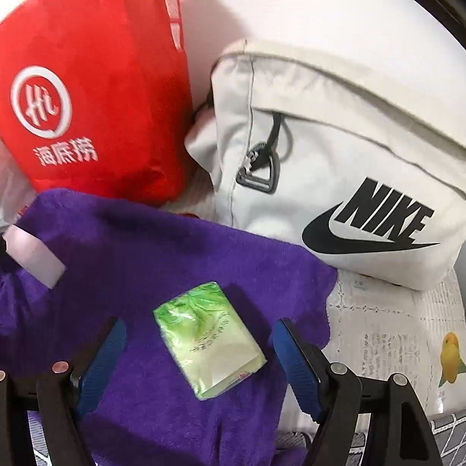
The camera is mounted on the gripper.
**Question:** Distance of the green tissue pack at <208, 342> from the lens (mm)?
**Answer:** Maybe 150 mm.

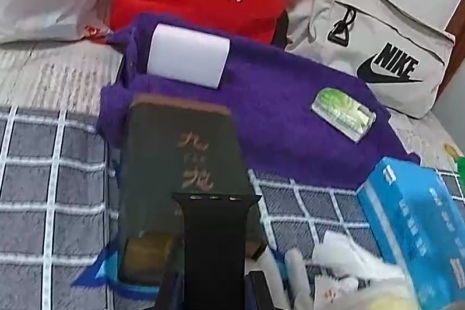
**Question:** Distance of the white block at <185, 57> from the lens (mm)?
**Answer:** Maybe 356 mm.

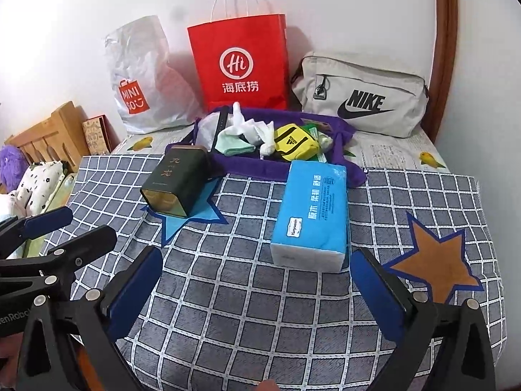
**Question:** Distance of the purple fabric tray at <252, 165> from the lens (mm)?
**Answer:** Maybe 388 mm.

